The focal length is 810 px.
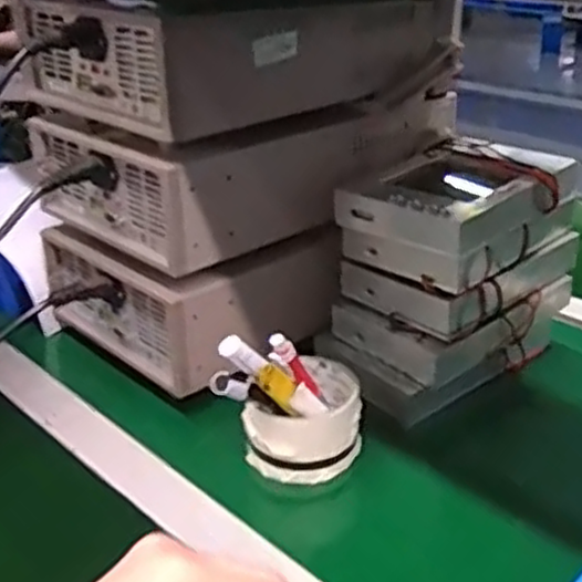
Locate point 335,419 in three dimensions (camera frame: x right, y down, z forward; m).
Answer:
(0.033, 0.093, 0.599)

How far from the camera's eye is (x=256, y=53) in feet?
2.00

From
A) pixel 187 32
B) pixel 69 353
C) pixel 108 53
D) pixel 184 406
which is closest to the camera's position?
pixel 187 32

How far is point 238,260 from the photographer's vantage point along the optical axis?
0.67 m

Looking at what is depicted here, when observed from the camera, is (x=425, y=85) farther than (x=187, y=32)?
Yes

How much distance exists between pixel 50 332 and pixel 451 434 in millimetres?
396

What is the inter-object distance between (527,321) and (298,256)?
208 mm

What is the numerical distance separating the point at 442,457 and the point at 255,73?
13.37 inches

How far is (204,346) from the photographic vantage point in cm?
66.2

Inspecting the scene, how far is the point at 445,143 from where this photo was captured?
779 mm

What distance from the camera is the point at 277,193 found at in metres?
0.66

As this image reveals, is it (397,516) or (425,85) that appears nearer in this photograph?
(397,516)

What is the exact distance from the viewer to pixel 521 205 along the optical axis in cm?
64.5

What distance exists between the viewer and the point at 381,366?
68.0 cm

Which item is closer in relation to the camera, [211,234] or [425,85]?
[211,234]

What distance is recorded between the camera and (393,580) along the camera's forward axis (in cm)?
61.8

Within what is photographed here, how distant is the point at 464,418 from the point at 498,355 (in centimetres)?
6.3

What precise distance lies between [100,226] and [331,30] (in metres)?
0.26

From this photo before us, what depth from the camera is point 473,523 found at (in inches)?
24.01

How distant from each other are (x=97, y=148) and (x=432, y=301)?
29.6cm

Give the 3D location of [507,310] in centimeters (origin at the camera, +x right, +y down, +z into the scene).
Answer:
(18.5, 1.7, 68.4)

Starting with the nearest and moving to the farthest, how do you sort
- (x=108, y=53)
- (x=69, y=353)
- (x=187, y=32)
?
(x=187, y=32)
(x=108, y=53)
(x=69, y=353)

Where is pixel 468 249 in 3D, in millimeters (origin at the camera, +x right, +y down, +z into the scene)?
(135, -31, 606)
